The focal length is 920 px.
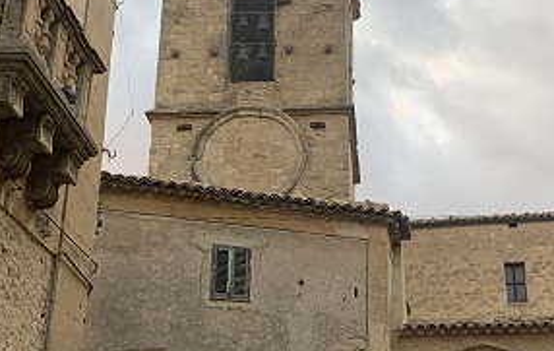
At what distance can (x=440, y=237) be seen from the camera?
81.6ft

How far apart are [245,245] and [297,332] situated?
1.68 m

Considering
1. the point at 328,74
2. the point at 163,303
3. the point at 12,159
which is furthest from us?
the point at 328,74

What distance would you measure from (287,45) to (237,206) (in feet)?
34.5

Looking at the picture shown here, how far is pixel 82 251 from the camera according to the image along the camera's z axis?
8.05 meters

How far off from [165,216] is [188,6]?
39.8 feet

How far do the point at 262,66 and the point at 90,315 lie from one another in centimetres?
1233

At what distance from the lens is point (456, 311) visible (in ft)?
78.2

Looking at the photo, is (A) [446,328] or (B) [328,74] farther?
(B) [328,74]

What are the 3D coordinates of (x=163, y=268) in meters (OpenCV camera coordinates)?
(-1.77, 1.47, 14.77)

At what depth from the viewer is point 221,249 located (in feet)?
49.8

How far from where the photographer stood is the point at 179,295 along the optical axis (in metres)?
14.7

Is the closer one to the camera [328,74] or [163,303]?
[163,303]

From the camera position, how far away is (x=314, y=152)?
77.4 feet

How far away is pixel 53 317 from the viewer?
286 inches

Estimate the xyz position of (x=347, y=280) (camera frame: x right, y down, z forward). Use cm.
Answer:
(119, 176, 1545)

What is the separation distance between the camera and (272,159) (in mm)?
23622

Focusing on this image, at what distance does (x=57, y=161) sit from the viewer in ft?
22.1

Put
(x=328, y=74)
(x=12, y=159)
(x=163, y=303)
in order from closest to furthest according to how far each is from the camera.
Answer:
(x=12, y=159) → (x=163, y=303) → (x=328, y=74)

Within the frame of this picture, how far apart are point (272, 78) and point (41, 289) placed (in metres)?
18.2

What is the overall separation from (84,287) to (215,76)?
17.1 metres

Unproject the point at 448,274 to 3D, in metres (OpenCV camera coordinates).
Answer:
(4.57, 2.64, 24.27)
